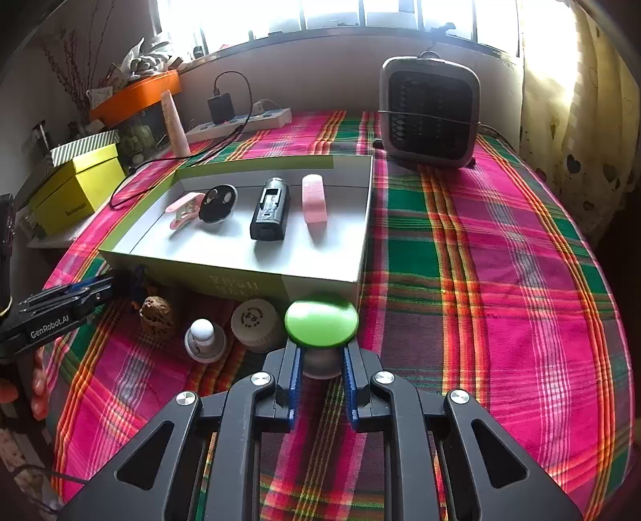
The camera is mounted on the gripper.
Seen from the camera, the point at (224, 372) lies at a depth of 127 mm.
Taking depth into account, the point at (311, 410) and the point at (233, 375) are 49 mm apart.
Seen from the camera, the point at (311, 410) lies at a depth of 110 mm.
